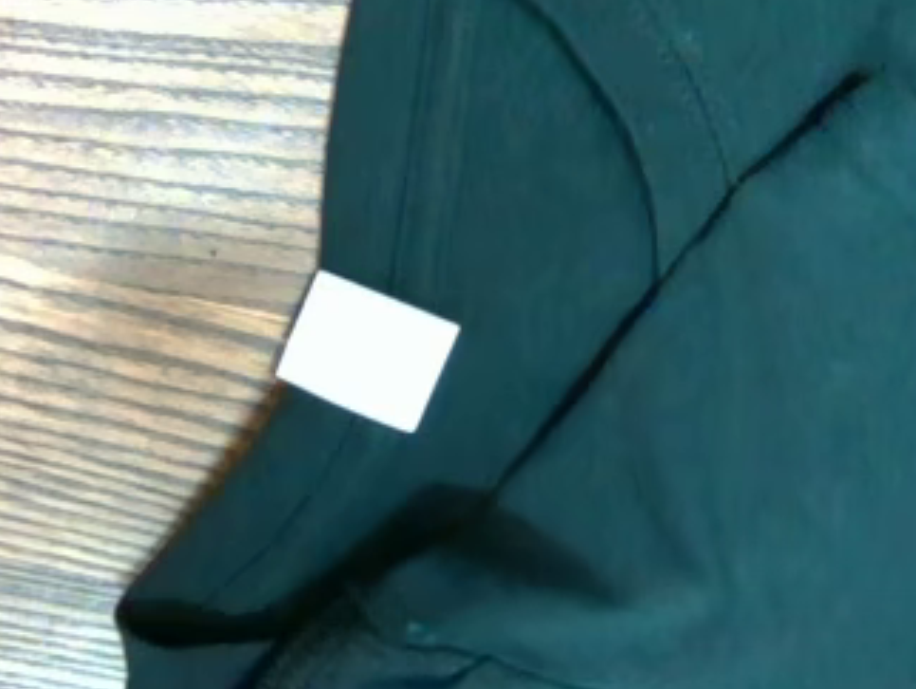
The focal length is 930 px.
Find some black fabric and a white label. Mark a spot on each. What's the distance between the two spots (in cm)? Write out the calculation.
Black fabric: pixel (891, 479), depth ≈ 23.8 cm
White label: pixel (368, 345), depth ≈ 21.5 cm
Gap across the image ≈ 13.5 cm
Depth gap = 23.8 - 21.5 = 2.3 cm
Straight-line distance = √(gap across the image² + depth gap²) = √(13.5² + 2.3²) = 13.7 cm
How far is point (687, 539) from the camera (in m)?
0.235
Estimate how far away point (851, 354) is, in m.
0.228
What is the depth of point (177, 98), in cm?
19.9
